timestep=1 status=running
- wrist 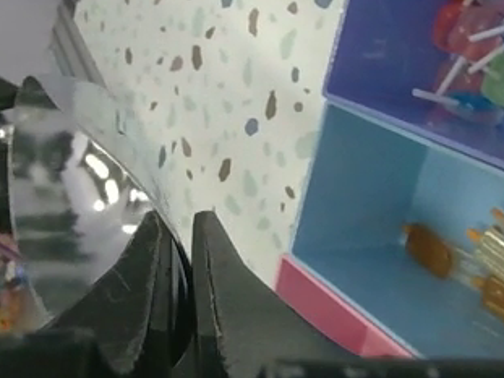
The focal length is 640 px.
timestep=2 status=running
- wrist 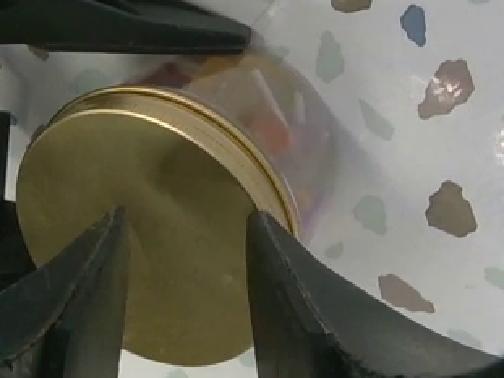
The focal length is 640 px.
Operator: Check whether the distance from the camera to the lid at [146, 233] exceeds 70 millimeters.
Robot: Yes
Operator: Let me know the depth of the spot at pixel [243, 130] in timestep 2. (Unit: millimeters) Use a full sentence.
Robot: The picture puts the spot at pixel [243, 130] in timestep 2 at a depth of 164 millimeters.
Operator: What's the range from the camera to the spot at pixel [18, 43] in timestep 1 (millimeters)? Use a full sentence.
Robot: Looking through the camera, the spot at pixel [18, 43] in timestep 1 is about 779 millimeters away.
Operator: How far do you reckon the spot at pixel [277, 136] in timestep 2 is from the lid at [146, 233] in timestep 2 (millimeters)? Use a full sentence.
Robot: The estimated distance from the lid at [146, 233] in timestep 2 to the spot at pixel [277, 136] in timestep 2 is 50 millimeters.
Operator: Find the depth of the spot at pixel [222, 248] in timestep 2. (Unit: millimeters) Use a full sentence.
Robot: The camera sees the spot at pixel [222, 248] in timestep 2 at a depth of 163 millimeters.
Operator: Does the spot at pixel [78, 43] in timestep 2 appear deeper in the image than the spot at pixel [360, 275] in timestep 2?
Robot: No
